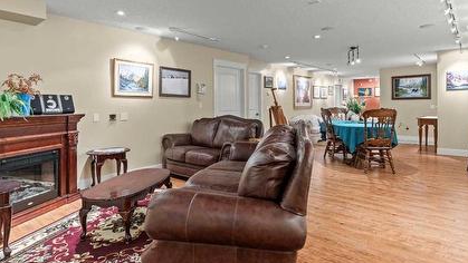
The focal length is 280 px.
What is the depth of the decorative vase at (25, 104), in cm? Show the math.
Edge pixels: (24, 93), (24, 116)
Actual span ~ 24.9 cm
Span in the image = 116 - 93 = 23 px
Distance from the camera = focal length * actual span / span in the image = 280 * 24.9 / 23 = 303.1 cm
